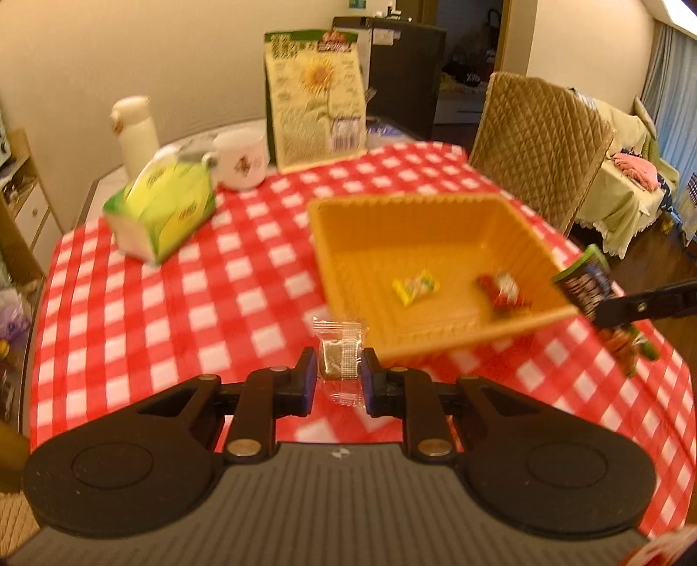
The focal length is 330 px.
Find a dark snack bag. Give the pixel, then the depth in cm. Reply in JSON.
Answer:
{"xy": [589, 288], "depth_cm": 19.0}

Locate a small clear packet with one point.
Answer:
(340, 365)

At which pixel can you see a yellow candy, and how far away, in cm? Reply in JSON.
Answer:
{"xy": [415, 286], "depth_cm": 34.6}

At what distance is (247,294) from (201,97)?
991mm

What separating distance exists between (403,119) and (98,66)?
1.099 meters

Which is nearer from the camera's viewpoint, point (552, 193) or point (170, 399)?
point (170, 399)

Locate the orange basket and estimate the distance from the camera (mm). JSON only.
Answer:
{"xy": [418, 244], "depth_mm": 413}

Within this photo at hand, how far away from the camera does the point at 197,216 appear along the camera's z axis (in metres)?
0.410

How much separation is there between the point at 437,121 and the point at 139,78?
9.903 feet

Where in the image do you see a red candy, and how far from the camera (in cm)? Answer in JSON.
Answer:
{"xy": [501, 291], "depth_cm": 32.5}

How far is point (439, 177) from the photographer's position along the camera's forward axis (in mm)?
564

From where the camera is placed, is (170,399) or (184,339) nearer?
(170,399)

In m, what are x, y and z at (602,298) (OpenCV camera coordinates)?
(0.194, 0.017, 0.182)

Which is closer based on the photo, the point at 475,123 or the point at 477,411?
the point at 477,411

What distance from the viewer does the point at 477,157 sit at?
3.134ft

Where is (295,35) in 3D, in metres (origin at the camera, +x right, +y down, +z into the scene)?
(-0.078, -0.420, 0.453)

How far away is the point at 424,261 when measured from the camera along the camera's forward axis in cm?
39.7

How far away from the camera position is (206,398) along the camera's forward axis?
0.080m

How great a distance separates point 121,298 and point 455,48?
4494 millimetres

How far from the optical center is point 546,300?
0.322 metres

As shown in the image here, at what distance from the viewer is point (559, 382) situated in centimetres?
27.2

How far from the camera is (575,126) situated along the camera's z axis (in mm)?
643
